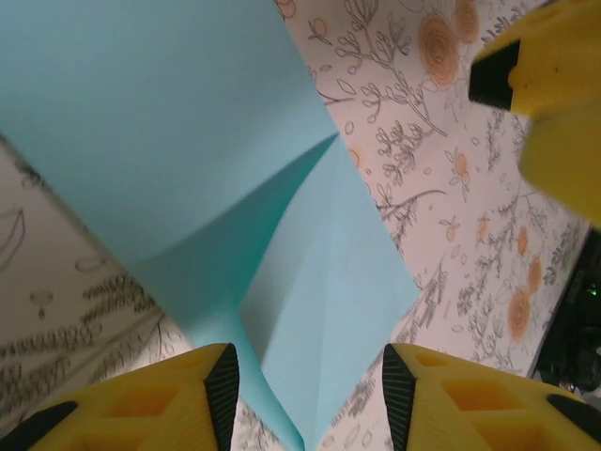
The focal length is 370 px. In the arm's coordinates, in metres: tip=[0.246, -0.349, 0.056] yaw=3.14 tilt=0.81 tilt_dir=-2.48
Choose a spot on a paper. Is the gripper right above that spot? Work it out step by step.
Paper: pixel (353, 254)
Going straight down, the gripper lands at: (234, 329)
Error right in the image ~ 0.058 m
Error up in the image ~ 0.022 m
Image right, in the arm's axes = (cos(yaw), sin(yaw)) = (cos(3.14), sin(3.14)) = (-1.000, 0.002)
Image up, in the arm's axes = (-sin(yaw), cos(yaw)) = (-0.002, -1.000)
Move = error right * image right + error up * image up = 0.058 * (-1.000, 0.002) + 0.022 * (-0.002, -1.000) = (-0.058, -0.022) m
Goal = tip + move = (0.246, -0.349) + (-0.058, -0.022) = (0.188, -0.371) m
Distance to move = sqrt((-0.058)**2 + (-0.022)**2) = 0.062 m
Lined up (within 0.02 m)? 0.062 >= 0.02, so no
